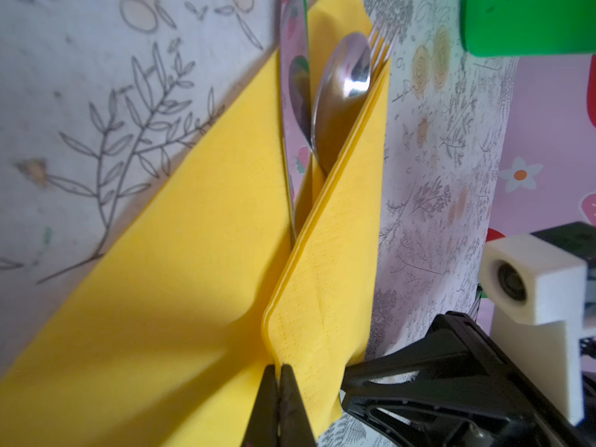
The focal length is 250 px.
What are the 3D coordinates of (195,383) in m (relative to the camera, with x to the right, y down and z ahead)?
(-0.036, 0.052, 0.082)

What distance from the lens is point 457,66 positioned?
23.7 cm

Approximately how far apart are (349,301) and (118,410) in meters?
0.10

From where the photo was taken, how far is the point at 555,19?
0.18m

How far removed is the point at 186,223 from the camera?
0.07 metres

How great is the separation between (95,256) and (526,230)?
2.308ft

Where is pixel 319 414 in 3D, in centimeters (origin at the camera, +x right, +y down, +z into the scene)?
(0.9, 8.2, 11.2)

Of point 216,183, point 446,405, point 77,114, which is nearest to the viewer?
point 77,114

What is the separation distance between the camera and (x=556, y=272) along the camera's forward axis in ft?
0.37

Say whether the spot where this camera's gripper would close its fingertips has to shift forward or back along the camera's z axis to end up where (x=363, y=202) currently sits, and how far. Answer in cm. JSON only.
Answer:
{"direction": "forward", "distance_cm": 3.1}

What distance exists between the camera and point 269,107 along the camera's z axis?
0.293 ft

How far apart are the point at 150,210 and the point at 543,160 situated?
670 millimetres

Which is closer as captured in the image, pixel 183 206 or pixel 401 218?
pixel 183 206

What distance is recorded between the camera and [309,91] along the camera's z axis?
100 mm

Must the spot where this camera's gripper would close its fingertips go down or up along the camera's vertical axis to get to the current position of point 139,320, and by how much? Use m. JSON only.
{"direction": "up", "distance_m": 0.029}

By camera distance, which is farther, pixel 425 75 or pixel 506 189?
pixel 506 189

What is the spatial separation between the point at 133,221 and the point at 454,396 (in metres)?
0.17

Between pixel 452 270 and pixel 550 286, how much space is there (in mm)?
267

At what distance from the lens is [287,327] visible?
97 millimetres

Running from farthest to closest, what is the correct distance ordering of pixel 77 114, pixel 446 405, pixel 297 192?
1. pixel 446 405
2. pixel 297 192
3. pixel 77 114

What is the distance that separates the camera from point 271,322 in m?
0.09

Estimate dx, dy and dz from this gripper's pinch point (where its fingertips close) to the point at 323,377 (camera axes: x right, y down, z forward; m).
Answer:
(0.019, 0.011, 0.022)

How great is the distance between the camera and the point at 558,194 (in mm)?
503

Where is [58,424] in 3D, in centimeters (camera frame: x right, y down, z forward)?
(-6.0, 4.7, 5.6)

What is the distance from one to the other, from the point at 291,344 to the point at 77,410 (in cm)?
6.7

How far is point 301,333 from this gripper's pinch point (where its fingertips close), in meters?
0.02

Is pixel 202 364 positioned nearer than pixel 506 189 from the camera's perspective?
Yes
